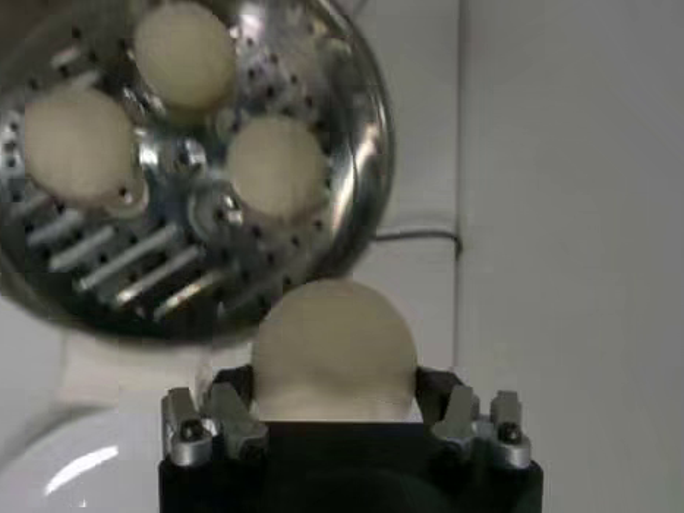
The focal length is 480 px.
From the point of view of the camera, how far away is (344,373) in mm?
209

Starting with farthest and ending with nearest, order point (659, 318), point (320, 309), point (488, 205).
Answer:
point (488, 205) > point (659, 318) > point (320, 309)

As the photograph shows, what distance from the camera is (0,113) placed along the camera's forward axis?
33.6 centimetres

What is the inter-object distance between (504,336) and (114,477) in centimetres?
37.6

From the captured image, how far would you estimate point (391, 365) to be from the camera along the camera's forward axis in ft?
0.709

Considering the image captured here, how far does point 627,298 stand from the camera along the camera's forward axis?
37.9 centimetres

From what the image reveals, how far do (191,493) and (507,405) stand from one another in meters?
0.109

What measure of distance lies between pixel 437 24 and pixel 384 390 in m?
0.523

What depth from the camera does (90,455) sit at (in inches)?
16.00

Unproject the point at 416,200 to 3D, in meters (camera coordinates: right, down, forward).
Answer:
(0.083, -0.063, 0.550)

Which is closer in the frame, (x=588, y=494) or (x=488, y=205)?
(x=588, y=494)

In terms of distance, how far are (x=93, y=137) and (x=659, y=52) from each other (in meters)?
0.426

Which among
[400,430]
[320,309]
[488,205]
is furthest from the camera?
[488,205]

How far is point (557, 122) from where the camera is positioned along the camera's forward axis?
475 millimetres

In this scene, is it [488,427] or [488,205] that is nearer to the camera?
[488,427]

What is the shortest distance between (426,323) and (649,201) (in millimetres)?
235

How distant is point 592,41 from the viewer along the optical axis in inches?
17.77

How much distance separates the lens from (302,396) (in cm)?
20.7

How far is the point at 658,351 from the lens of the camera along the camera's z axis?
35.4cm

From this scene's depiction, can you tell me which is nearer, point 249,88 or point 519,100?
point 249,88

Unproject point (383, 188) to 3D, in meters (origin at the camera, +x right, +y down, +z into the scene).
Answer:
(0.030, -0.050, 0.357)

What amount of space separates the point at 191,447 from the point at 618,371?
34.9 cm

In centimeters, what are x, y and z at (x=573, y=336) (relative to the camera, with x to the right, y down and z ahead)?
(19.1, 6.6, 40.8)
